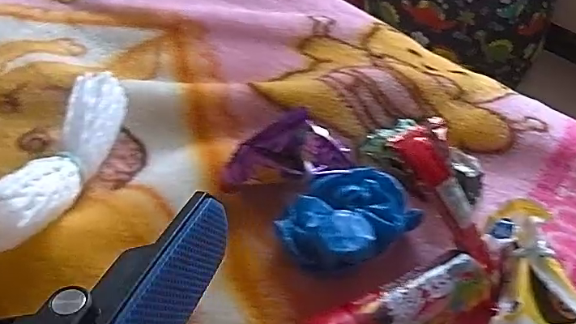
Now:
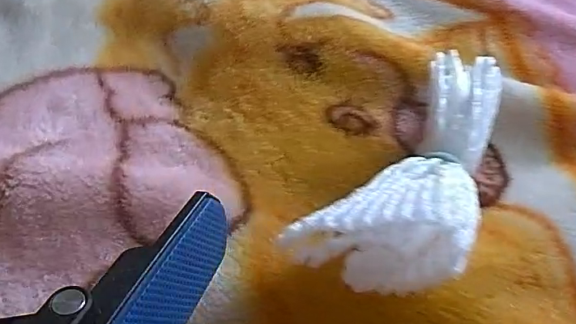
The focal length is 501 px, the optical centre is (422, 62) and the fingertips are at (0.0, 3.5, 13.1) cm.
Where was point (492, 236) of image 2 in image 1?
[107, 209]
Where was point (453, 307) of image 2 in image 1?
[68, 262]
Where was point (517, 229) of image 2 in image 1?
[127, 201]
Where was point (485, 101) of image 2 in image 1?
[98, 107]
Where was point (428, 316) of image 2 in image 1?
[54, 270]
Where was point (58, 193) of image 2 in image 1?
out of view
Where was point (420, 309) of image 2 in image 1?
[48, 265]
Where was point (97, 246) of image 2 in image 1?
out of view
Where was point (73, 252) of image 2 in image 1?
out of view
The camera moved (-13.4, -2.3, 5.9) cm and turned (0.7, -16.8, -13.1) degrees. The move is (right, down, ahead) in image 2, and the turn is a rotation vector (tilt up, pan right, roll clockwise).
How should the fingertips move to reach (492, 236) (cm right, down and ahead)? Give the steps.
Same point in image 1: (107, 209)
Lens distortion: too large to triangulate
Depth by eye ≈ 18.9 cm
Right of the camera ≈ 2.8 cm
Down from the camera ≈ 6.9 cm
Offset = (right, down, depth) - fingertips = (2.8, 6.9, 18.9) - (0.0, 3.5, 13.1) = (2.8, 3.4, 5.8) cm
Would closing now pinch that exact spot? no
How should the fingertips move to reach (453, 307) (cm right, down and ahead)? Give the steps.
Same point in image 1: (68, 262)
Lens distortion: too large to triangulate
Depth by eye ≈ 15.9 cm
Right of the camera ≈ 1.1 cm
Down from the camera ≈ 8.5 cm
Offset = (right, down, depth) - fingertips = (1.1, 8.5, 15.9) - (0.0, 3.5, 13.1) = (1.1, 5.0, 2.8) cm
Would closing now pinch that exact spot? no
